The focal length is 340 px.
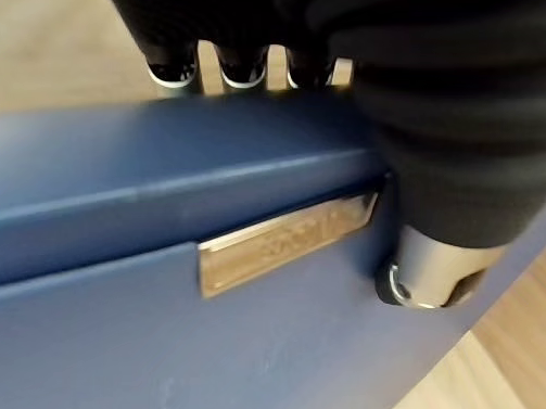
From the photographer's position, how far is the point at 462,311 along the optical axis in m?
0.173

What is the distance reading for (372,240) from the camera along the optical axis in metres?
0.091

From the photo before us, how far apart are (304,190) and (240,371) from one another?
57 millimetres

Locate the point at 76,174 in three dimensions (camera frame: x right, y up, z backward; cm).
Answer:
(-3.1, 0.5, -5.4)

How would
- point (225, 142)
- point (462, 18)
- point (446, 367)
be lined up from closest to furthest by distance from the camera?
point (462, 18)
point (225, 142)
point (446, 367)

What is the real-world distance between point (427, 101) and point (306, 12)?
2.7cm

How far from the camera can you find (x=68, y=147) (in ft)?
0.199

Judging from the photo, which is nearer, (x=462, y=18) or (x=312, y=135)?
(x=462, y=18)

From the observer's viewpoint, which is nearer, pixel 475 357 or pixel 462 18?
pixel 462 18

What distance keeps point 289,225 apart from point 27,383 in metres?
0.056

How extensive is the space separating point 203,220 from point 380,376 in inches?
5.79

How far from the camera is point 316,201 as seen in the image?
7.1 centimetres

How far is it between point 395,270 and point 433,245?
0.018 m

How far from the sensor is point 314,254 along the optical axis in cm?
8.1

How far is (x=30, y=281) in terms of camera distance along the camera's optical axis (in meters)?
0.051

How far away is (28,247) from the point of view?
49 mm

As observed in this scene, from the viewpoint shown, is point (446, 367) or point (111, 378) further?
point (446, 367)

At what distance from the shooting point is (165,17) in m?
0.077

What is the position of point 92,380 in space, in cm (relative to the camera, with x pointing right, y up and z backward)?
(-3.6, -3.6, -6.6)

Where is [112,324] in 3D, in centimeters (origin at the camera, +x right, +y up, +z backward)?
(-3.0, -2.2, -6.1)

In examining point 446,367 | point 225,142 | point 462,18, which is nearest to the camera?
point 462,18

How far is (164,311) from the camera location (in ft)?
0.216

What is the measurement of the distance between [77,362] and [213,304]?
0.027 meters
